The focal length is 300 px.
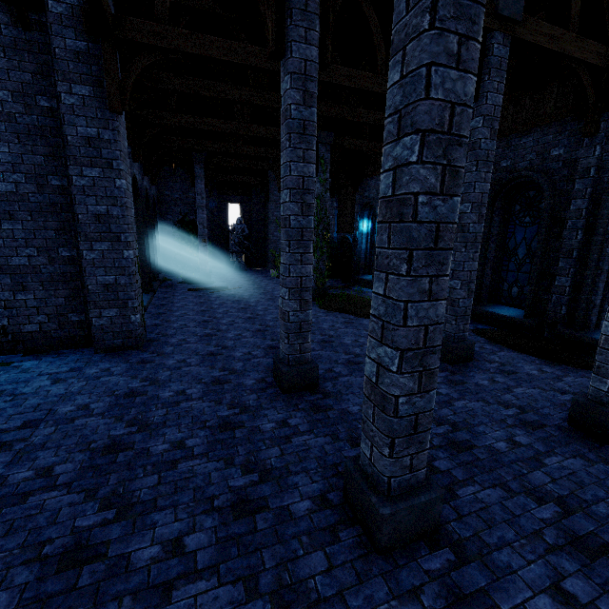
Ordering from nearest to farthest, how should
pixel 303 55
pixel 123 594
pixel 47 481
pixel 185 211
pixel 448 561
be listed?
pixel 123 594 → pixel 448 561 → pixel 47 481 → pixel 303 55 → pixel 185 211

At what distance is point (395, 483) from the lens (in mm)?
2789

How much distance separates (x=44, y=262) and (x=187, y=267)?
601 inches

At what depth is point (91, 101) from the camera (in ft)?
20.5

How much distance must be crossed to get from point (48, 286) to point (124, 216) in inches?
97.0

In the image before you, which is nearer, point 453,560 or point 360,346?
point 453,560

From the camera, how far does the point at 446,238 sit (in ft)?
7.85

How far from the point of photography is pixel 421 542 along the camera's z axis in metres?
2.92

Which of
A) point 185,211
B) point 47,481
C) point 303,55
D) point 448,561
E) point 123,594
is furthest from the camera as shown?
point 185,211

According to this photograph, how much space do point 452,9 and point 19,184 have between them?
8405 millimetres

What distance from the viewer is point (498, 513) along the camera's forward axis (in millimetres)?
3248

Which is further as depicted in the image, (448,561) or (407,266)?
(448,561)

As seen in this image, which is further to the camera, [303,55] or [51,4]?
[51,4]

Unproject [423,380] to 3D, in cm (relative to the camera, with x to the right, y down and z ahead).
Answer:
(103, 65, 263)

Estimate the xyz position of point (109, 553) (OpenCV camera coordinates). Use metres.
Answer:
(-1.77, 2.26, 2.77)

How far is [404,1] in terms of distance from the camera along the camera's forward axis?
2164mm

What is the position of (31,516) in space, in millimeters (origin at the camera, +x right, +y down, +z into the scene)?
(-2786, 2163, 3111)

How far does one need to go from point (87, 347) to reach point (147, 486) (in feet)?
18.3

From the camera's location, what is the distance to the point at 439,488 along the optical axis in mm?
2912

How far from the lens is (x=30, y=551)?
277 cm

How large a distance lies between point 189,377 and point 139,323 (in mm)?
2417

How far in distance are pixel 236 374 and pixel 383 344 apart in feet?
14.4

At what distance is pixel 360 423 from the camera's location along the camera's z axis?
15.6 feet
